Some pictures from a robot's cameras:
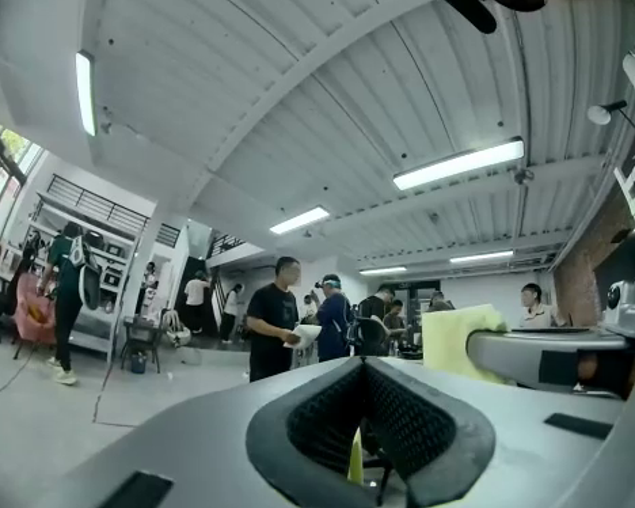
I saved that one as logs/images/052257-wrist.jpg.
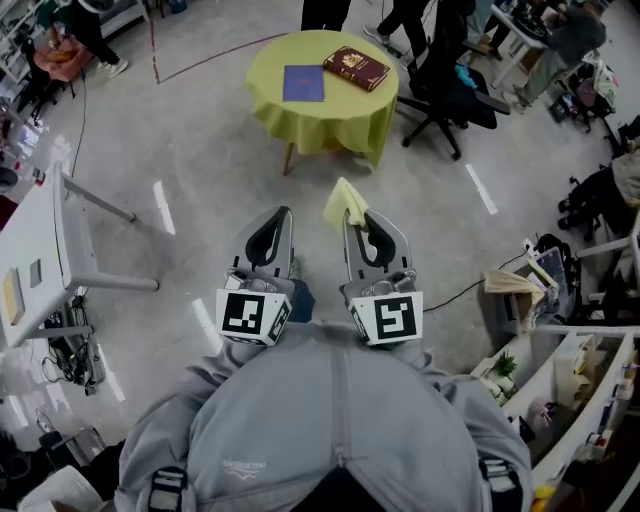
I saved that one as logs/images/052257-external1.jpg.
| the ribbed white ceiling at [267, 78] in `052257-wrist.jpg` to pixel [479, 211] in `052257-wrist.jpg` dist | 11.0 feet |
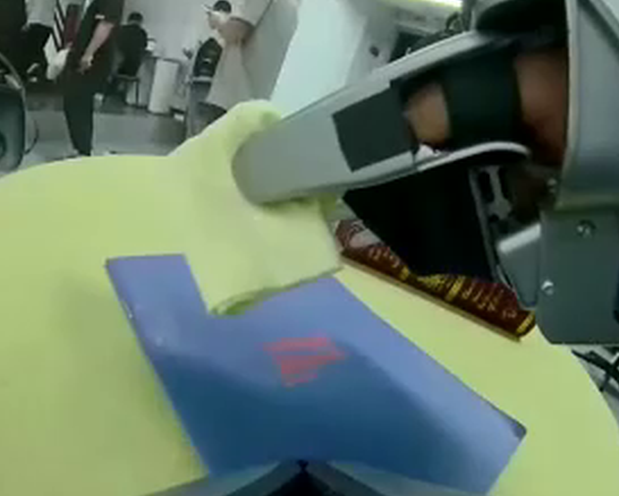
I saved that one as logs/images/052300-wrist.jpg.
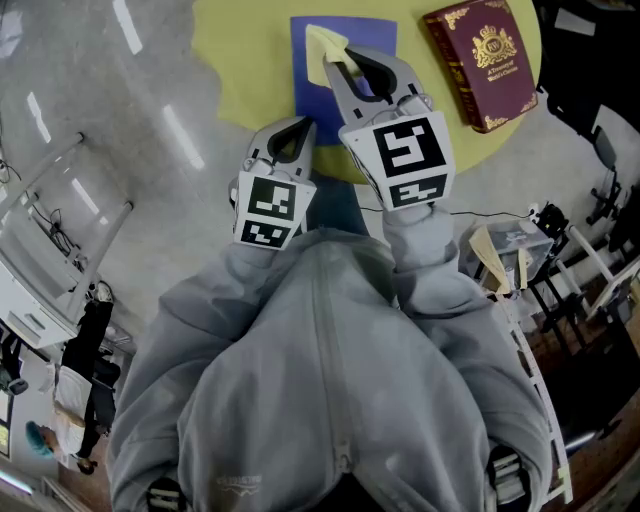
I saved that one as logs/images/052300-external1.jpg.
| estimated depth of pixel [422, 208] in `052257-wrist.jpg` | 8.6 feet |
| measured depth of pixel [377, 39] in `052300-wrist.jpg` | 16.0 feet |
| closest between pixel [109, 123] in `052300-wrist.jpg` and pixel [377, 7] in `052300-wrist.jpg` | Pixel [109, 123] in `052300-wrist.jpg` |
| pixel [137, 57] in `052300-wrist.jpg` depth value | 13.2 feet |
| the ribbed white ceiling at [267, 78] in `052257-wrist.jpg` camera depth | 5.0 feet |
